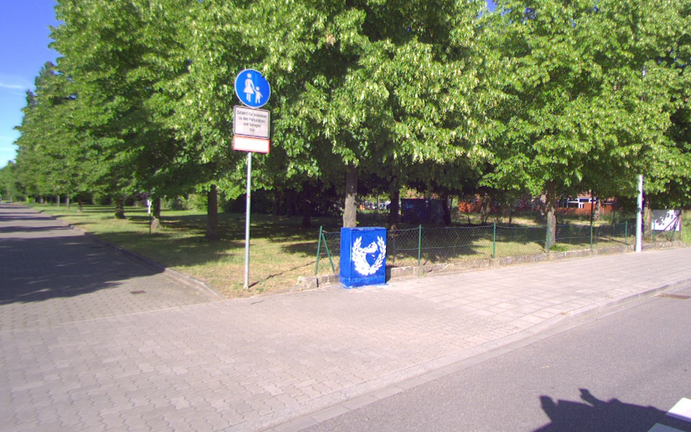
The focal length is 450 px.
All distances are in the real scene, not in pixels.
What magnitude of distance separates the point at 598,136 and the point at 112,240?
1434 centimetres

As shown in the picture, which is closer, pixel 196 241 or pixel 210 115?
pixel 210 115

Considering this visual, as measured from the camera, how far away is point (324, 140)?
324 inches

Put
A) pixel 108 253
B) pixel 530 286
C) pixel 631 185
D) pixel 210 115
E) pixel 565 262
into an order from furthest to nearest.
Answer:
pixel 631 185, pixel 108 253, pixel 565 262, pixel 530 286, pixel 210 115

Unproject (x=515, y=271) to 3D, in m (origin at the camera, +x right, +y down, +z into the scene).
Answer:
(3.75, 1.17, 9.77)

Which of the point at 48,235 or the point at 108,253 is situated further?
the point at 48,235

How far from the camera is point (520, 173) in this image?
12.8 m

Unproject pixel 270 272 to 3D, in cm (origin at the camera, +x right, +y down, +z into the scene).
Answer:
(-142, 103, 871)

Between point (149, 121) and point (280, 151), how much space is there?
5.19m

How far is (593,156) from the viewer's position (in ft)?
41.0

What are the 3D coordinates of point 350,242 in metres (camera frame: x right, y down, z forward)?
(0.09, 0.44, 7.83)

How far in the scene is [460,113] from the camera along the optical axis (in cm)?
874

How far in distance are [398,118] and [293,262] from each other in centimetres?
394

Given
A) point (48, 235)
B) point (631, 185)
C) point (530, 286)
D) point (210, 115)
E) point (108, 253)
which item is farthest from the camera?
point (48, 235)

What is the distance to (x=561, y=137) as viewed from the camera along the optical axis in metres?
11.3

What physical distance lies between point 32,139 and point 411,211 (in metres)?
21.1

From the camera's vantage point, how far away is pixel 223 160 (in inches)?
344

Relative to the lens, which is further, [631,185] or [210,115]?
[631,185]

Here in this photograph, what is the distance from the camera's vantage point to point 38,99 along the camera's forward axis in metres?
24.5

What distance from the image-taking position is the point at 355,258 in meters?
7.77

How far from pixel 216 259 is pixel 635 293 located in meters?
8.35

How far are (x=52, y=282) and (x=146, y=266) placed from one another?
2.25m

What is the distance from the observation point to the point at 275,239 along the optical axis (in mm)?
15706
